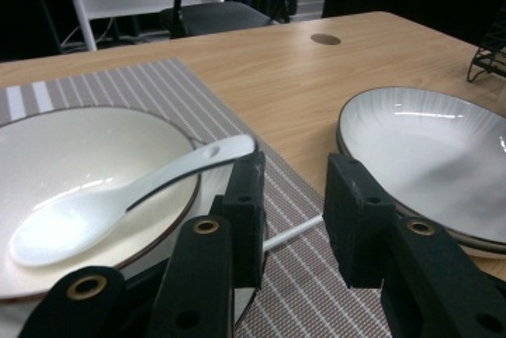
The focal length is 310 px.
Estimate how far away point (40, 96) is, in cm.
30.7
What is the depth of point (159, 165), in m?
0.176
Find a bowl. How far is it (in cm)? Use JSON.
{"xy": [75, 185], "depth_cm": 17.4}
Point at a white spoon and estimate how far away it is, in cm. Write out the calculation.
Position in the image: (115, 204)
Edges: (12, 257), (230, 136)
Apparent size = √((230 − 12)² + (257 − 136)²) = 249 px
Real size ≈ 11.3 cm
Depth = focal length × real size / apparent size = 310 × 11.3 / 249 = 14.1 cm
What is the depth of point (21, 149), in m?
0.158
